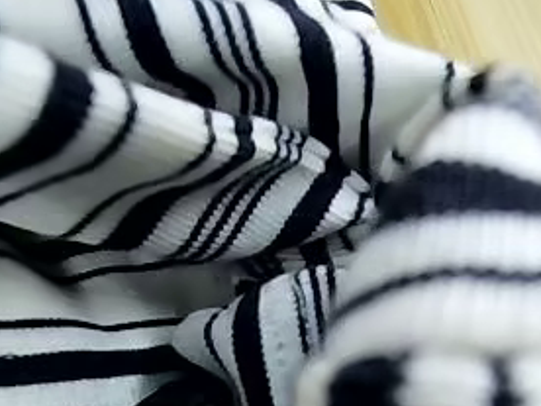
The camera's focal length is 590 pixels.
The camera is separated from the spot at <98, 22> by 3.1 in.
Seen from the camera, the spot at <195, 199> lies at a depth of 3.2 in.
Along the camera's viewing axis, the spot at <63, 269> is 3.4 in out.
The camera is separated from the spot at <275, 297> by 3.0 in.
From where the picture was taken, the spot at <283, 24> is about 3.3 in away.
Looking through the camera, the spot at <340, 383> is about 1.9 in away.
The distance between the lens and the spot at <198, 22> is 3.3 in.
